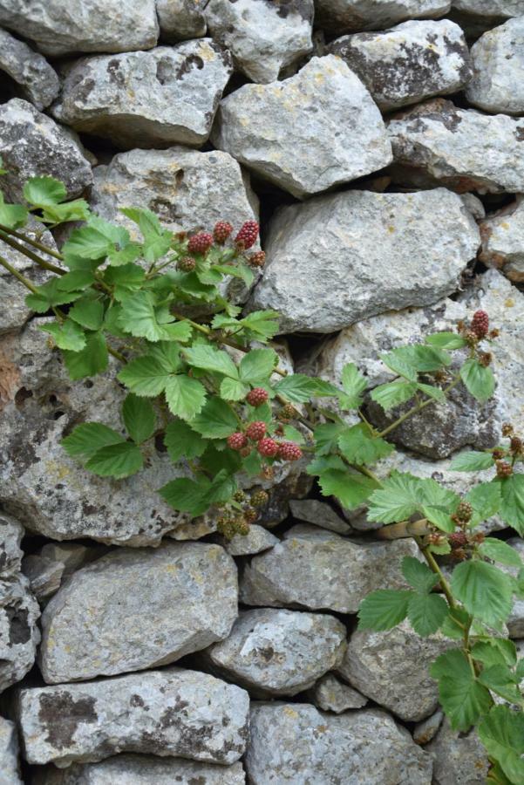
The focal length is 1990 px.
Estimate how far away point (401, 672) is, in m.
1.615
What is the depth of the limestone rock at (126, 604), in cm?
157.4
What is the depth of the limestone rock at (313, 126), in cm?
161.9
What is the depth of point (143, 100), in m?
1.588
